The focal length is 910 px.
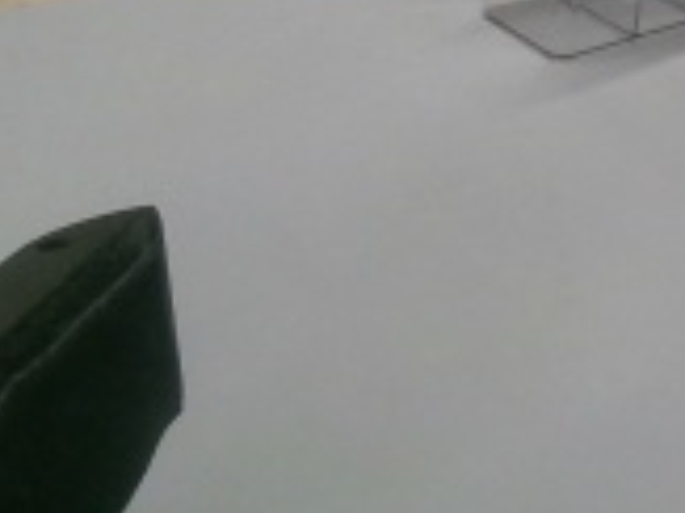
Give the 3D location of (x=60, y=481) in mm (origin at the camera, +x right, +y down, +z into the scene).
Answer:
(-21, 17, 75)

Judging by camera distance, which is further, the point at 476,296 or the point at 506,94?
the point at 506,94

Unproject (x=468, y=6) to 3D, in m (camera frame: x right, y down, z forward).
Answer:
(0.057, -0.113, 0.402)

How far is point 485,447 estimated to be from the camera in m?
0.212

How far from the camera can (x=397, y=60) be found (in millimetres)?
363

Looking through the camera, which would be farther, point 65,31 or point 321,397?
point 65,31

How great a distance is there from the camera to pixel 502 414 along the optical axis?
219mm

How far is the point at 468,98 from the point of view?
1.113 ft

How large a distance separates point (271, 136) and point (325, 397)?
123mm

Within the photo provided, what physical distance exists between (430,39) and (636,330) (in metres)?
0.184

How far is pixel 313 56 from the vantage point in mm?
370

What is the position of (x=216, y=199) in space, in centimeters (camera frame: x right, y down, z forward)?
(-3.8, -1.8, 29.5)

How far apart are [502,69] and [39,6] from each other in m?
0.205

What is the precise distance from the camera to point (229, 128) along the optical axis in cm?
33.0

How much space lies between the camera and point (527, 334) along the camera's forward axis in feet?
0.785

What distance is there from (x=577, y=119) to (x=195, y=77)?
0.147 m

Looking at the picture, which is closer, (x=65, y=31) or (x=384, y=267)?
(x=384, y=267)

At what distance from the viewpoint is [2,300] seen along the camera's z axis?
7.7cm

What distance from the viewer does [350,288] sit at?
259mm

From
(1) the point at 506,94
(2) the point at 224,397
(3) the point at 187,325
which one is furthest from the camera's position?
(1) the point at 506,94

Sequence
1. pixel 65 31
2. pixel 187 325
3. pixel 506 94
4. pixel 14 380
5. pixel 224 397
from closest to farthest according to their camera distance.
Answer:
1. pixel 14 380
2. pixel 224 397
3. pixel 187 325
4. pixel 506 94
5. pixel 65 31

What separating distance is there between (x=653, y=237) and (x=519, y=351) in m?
0.065

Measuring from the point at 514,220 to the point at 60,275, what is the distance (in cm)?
21.3
